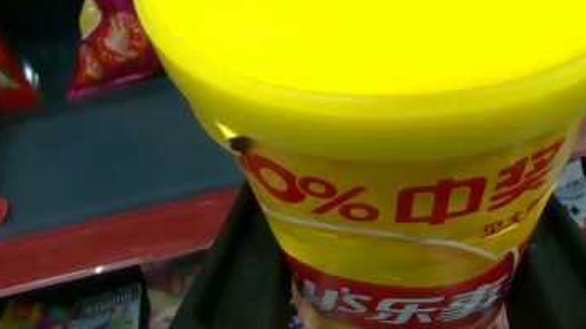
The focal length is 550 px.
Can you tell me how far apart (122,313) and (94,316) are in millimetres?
42

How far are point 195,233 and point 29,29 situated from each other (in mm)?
330

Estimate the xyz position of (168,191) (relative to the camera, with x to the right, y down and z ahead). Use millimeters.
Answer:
(-88, 21, 404)

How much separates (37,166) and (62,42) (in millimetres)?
184

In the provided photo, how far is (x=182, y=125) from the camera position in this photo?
464mm

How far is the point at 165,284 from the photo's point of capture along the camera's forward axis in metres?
0.841

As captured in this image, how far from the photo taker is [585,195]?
2.636ft

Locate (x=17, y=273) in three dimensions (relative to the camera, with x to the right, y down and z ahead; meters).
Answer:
(-0.192, 0.078, 0.400)

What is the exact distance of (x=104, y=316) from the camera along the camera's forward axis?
2.710ft

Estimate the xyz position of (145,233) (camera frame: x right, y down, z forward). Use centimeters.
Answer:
(-10.3, 5.0, 39.7)

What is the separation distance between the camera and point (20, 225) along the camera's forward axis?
1.320ft

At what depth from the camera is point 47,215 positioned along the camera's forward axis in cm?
40.5

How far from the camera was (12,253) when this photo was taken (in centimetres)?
39.4

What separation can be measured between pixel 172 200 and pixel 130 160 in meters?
0.066

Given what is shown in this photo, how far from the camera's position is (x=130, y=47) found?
1.626 feet

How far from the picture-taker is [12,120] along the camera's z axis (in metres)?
0.512
